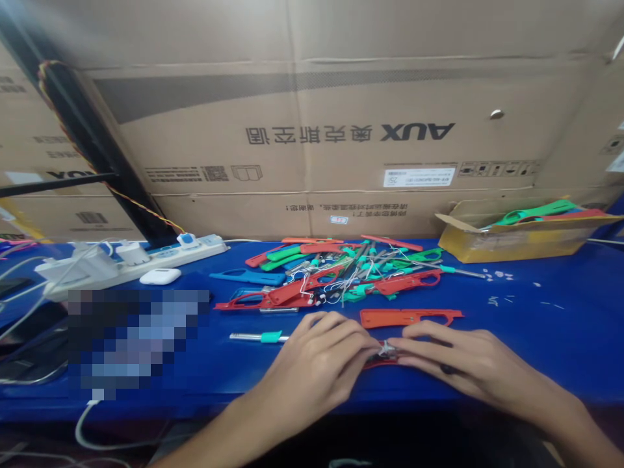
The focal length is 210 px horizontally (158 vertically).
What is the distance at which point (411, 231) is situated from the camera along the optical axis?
517 millimetres

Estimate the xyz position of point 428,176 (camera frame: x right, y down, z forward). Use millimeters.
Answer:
(248, -160, 417)

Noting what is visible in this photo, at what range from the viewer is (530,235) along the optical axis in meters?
0.360

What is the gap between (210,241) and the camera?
52.2 centimetres

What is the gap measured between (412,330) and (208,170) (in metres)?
0.514

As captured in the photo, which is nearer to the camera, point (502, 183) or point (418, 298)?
point (418, 298)

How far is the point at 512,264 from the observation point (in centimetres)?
40.8

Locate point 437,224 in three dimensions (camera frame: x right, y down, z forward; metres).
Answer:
(0.320, -0.033, 0.500)

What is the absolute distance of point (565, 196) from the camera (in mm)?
422

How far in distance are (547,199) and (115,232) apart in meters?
1.066

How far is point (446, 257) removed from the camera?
429 millimetres

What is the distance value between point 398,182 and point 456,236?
0.198 metres

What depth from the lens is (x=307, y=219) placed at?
0.523 m

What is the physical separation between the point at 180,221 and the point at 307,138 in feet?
1.361

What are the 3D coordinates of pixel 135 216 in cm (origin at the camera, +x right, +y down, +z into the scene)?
(-40.6, -5.5, 53.4)

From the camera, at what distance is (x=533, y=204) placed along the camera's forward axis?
0.448 m

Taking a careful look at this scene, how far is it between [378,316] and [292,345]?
0.141m

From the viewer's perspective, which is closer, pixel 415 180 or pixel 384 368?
pixel 384 368

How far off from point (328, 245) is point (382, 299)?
0.648ft

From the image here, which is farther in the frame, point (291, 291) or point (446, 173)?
point (446, 173)

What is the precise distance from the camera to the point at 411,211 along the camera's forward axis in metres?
0.476

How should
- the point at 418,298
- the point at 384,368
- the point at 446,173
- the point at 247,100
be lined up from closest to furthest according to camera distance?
the point at 384,368 < the point at 418,298 < the point at 247,100 < the point at 446,173

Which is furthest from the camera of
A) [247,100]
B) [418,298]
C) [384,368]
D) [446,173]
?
[446,173]
